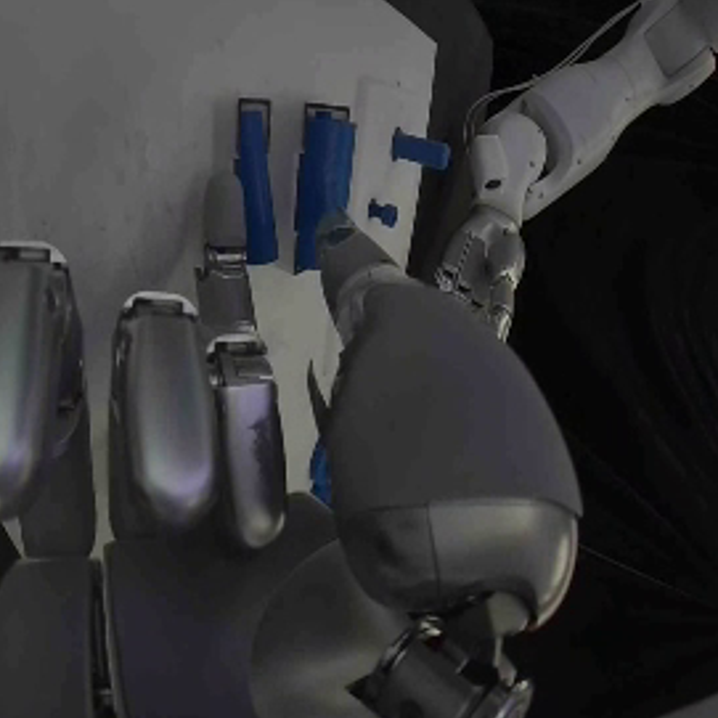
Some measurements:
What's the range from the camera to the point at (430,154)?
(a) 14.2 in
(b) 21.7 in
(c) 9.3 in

c

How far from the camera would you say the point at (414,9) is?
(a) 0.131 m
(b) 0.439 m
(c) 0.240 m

c

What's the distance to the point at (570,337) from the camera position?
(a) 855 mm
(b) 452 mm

a

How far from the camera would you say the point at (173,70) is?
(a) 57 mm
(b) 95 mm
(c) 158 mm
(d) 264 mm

b

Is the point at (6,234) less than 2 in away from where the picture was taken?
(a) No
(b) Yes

a

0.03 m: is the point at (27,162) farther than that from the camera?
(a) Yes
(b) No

a

